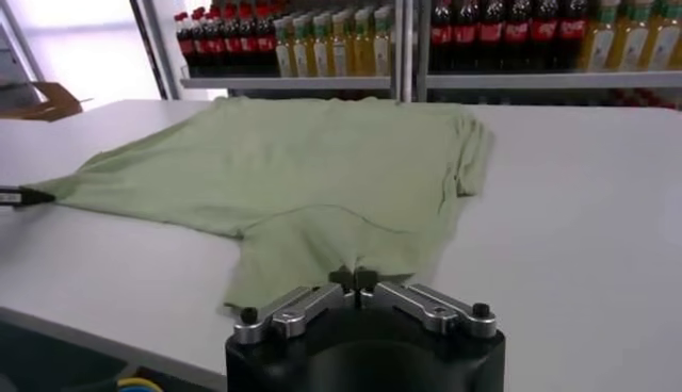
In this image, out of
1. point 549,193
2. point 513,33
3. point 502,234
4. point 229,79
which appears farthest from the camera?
point 229,79

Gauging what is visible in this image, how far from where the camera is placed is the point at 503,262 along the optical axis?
0.305 metres

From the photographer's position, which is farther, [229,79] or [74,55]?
[74,55]

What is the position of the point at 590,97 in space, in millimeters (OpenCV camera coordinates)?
(831, -348, 1183)

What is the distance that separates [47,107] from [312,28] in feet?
7.985

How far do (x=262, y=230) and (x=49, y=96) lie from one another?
3128 millimetres

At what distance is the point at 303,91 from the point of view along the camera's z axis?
1.491 m

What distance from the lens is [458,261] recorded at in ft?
1.020

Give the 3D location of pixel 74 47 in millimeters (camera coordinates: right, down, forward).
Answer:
(-1828, -1032, 2365)

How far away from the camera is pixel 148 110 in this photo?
804 millimetres

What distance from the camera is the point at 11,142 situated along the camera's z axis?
0.684 meters

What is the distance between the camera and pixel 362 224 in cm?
35.4

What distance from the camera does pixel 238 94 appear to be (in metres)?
1.624

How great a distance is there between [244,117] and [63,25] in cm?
251.1

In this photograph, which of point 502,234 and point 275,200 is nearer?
point 502,234

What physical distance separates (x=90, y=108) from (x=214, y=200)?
2841 mm

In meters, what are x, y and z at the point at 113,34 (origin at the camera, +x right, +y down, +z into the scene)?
(-1.458, -1.044, 2.206)

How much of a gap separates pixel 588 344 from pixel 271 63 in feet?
4.279

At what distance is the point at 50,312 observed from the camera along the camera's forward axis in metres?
0.297

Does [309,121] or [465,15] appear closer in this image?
[309,121]

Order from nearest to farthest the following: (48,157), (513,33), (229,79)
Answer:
(48,157) < (513,33) < (229,79)

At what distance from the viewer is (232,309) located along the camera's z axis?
285 mm

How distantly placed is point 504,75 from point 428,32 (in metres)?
0.261
